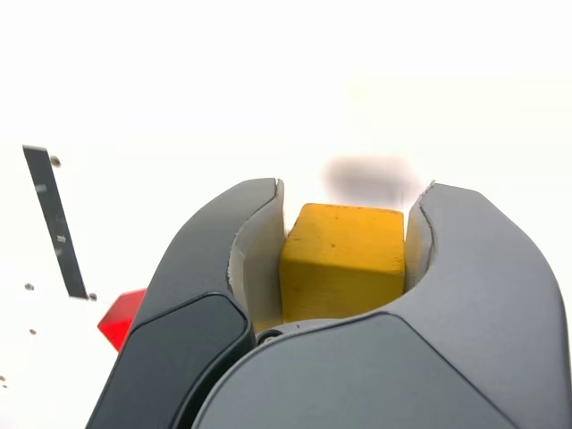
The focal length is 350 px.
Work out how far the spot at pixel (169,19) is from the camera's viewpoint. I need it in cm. 20.2 centimetres
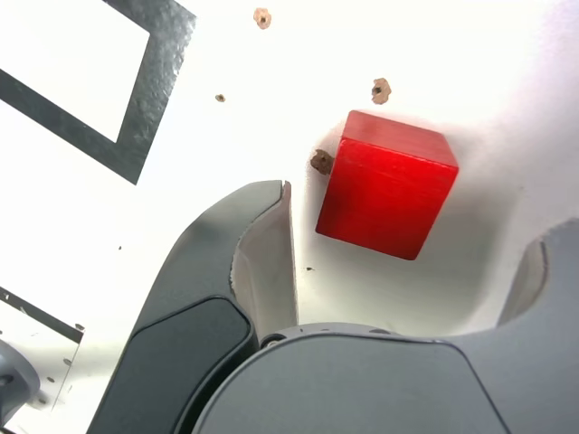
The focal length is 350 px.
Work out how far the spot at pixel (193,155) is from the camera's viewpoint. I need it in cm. 18.0 centimetres
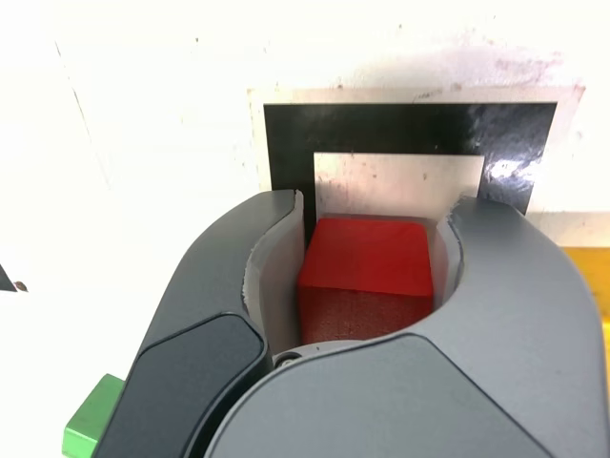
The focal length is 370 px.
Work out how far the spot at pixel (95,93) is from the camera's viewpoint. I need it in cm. 14.7 centimetres
